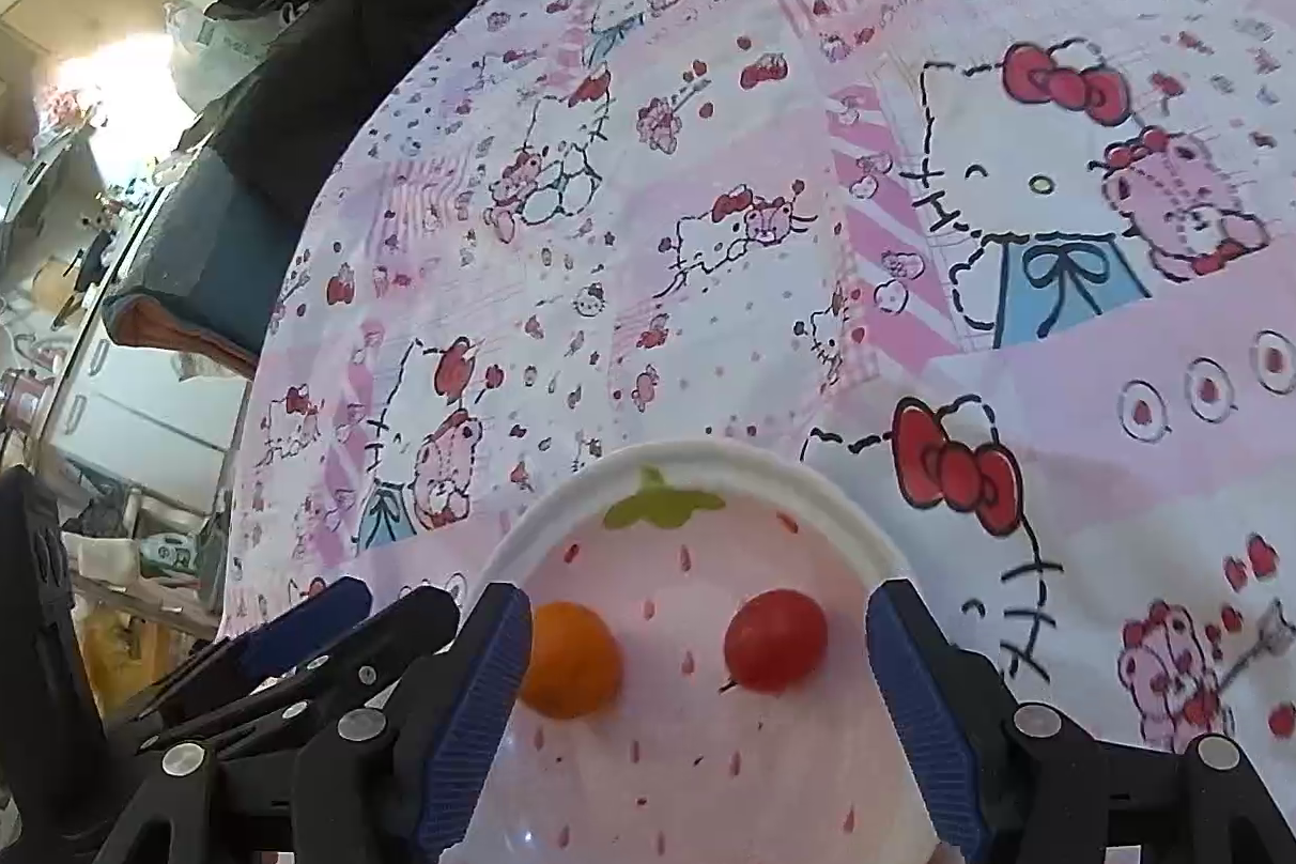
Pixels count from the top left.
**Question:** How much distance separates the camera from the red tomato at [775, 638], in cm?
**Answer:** about 18.5 centimetres

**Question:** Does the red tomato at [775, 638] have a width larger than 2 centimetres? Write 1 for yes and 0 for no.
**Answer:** 1

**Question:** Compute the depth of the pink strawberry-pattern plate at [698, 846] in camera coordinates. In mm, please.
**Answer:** about 191 millimetres

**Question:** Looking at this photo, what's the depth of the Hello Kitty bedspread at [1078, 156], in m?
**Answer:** about 0.184 metres

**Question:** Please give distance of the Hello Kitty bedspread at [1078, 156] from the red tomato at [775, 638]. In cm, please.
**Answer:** about 18.7 centimetres

